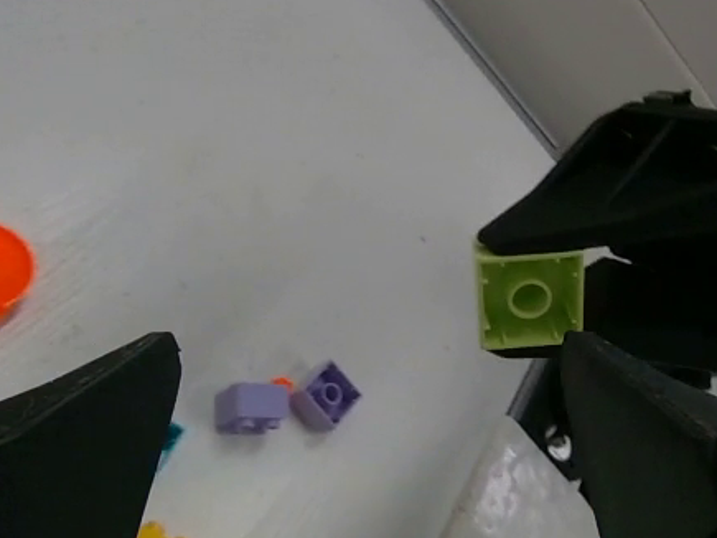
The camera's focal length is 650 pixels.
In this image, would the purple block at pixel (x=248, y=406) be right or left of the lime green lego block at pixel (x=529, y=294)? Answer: left
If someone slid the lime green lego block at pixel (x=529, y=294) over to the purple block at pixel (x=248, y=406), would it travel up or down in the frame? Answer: down
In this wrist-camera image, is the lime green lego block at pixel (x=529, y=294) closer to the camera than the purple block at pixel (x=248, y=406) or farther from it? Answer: closer
